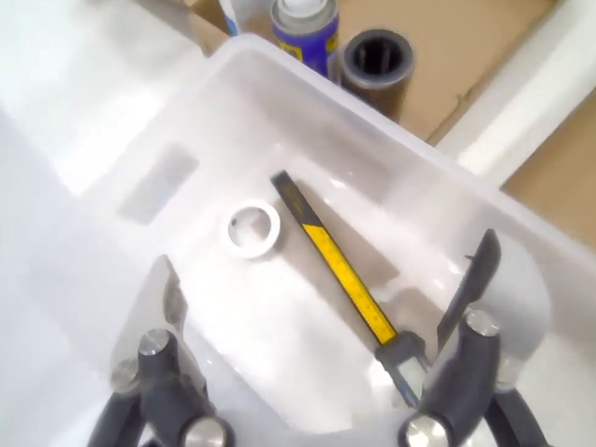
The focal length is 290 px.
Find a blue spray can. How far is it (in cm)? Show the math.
Pixel: (304, 24)
Endpoints: (271, 19), (338, 21)
Size in pixels = sqrt((338 - 271)^2 + (21 - 19)^2) = 67 px
Actual size ≈ 4.3 cm
Distance from the camera = focal length * actual size / size in pixels = 290 * 4.3 / 67 = 18.6 cm
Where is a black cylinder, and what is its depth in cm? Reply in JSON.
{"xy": [377, 62], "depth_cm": 21.1}
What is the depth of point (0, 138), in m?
0.303
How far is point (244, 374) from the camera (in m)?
0.227
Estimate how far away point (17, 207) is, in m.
0.283
